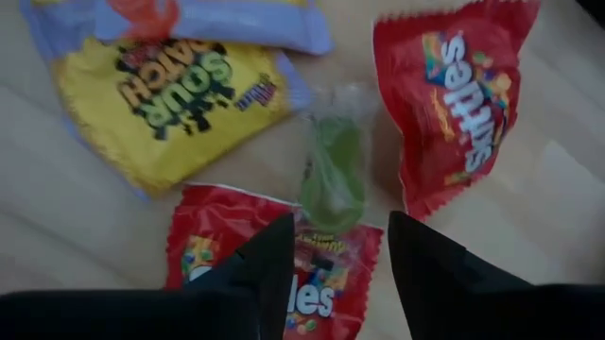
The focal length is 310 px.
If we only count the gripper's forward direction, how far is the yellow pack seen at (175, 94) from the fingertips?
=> 2.0 centimeters
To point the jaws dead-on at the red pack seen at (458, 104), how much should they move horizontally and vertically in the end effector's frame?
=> right: 4.2 centimeters, then up: 4.0 centimeters
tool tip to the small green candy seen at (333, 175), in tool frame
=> left: 0.0 centimeters, then up: 1.3 centimeters, then forward: 1.5 centimeters
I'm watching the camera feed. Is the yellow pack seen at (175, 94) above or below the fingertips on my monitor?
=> above
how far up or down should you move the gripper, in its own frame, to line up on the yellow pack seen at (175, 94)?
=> up: 4.2 centimeters
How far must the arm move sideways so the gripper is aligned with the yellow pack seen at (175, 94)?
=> left: 5.9 centimeters
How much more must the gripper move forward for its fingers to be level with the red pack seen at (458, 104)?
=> 1.3 centimeters
